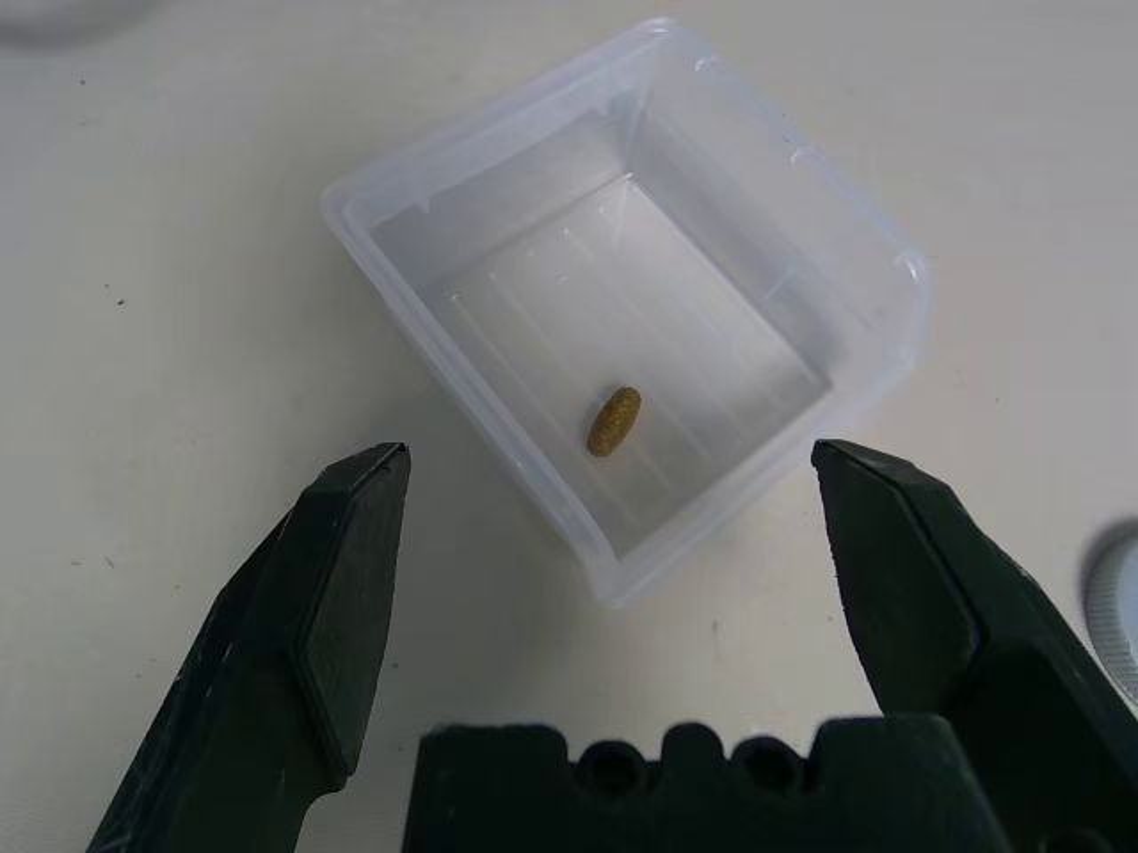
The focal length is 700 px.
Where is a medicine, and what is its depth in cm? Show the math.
Position in the image: (616, 420)
Opposite edges: (592, 455), (635, 390)
Size in pixels = √((635 − 592)² + (455 − 390)²) = 78 px
True size ≈ 2.1 cm
Depth = focal length × true size / size in pixels = 700 × 2.1 / 78 = 18.8 cm
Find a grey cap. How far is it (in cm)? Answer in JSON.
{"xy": [1117, 596], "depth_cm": 16.8}
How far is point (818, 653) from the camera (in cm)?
17.0
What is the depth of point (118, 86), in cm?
22.4
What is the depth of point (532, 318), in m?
0.20
